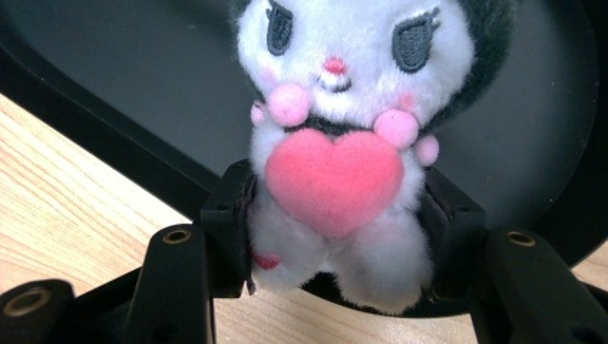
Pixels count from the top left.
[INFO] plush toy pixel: (344, 144)
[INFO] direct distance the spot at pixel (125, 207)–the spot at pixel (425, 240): 5.1 inches
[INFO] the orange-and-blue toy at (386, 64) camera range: No orange-and-blue toy in view
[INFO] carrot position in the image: Not in the image
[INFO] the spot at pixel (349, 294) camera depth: 3.3 inches
